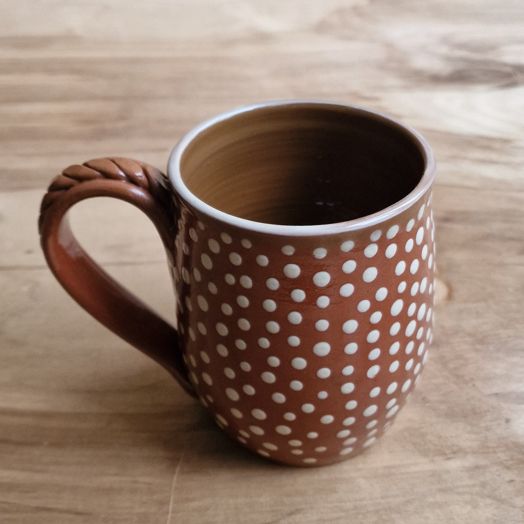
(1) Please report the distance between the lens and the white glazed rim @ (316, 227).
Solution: About 10 inches
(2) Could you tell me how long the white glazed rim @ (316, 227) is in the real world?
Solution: About 3 inches
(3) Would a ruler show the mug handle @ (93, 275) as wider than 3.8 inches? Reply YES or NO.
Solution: NO
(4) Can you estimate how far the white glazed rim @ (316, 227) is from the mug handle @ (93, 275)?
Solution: About 4 inches
